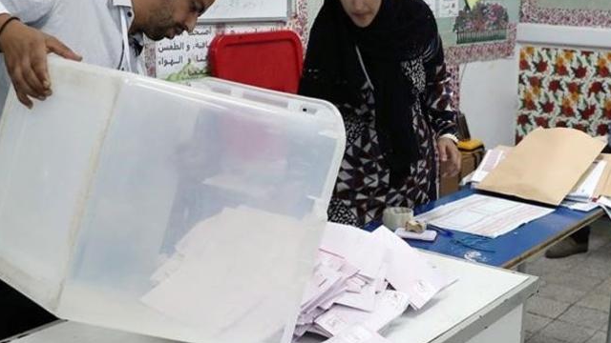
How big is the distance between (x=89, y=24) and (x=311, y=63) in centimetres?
112

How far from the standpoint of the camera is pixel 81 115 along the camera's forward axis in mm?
1274

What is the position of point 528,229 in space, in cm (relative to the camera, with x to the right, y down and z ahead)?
(63, 16, 247)

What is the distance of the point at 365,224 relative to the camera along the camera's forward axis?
2635 millimetres

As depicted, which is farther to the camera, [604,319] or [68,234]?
[604,319]

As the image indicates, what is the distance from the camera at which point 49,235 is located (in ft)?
4.23

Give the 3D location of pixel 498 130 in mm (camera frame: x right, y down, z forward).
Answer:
(1129, -243, 5123)

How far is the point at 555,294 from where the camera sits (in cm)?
384

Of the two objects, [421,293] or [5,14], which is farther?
[421,293]

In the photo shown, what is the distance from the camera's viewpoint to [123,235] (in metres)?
1.24

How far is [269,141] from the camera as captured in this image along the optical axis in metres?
1.29

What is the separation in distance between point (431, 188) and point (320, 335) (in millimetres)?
1424

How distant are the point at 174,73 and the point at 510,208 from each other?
4.12 feet

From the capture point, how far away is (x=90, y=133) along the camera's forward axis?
125 centimetres

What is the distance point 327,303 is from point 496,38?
12.0 feet

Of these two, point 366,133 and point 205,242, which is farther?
point 366,133

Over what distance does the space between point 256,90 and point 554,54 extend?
12.6 ft

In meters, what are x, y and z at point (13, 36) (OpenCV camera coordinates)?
(-0.45, -0.21, 1.39)

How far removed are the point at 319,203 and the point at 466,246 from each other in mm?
1069

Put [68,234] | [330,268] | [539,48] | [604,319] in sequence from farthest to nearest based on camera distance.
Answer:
1. [539,48]
2. [604,319]
3. [330,268]
4. [68,234]

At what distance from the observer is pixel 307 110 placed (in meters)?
1.42

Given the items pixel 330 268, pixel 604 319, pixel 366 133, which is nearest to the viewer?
pixel 330 268

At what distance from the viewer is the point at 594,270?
13.6ft
